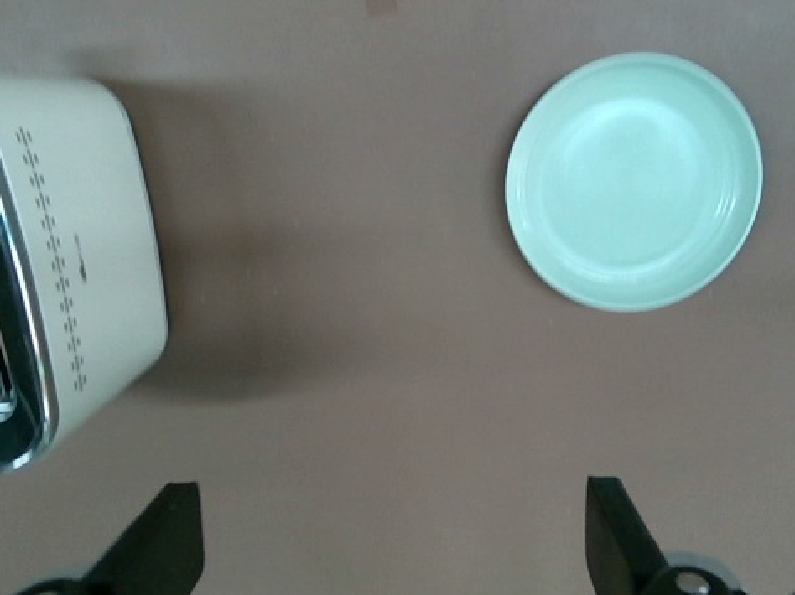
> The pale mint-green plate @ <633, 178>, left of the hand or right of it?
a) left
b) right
b) right
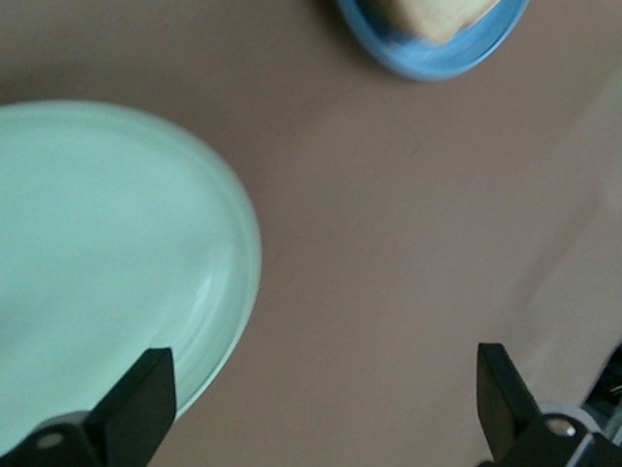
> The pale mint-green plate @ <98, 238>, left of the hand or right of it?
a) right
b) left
b) left
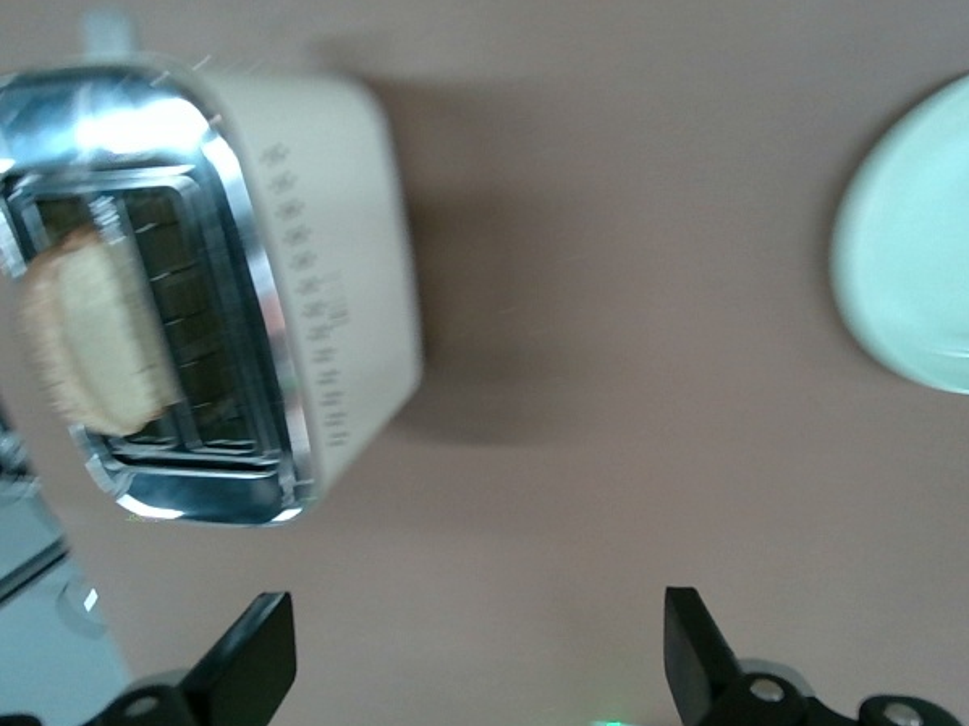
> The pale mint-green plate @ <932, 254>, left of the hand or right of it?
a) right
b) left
a) right
